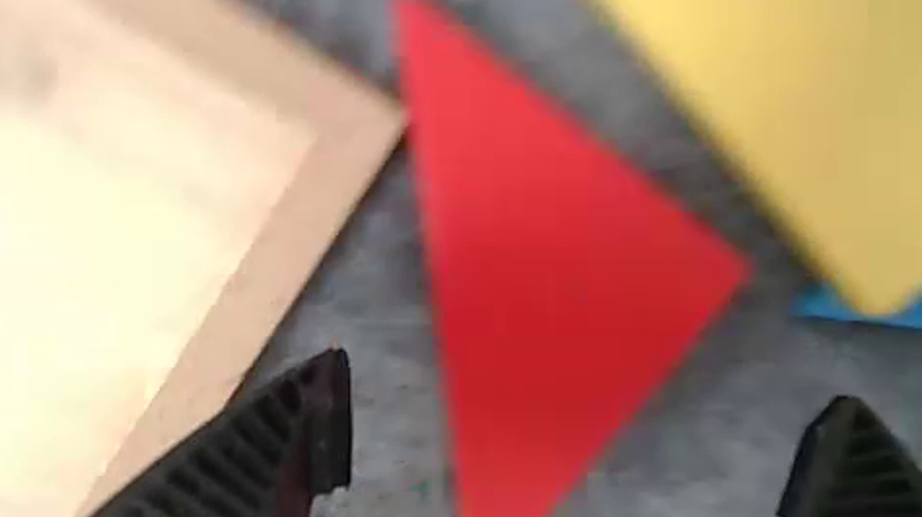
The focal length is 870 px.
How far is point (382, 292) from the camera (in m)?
0.146
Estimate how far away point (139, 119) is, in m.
0.139
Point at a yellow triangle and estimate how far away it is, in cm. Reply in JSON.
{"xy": [864, 102], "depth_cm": 13.0}
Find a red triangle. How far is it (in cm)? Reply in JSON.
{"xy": [576, 280], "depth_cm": 13.7}
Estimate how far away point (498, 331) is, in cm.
13.9
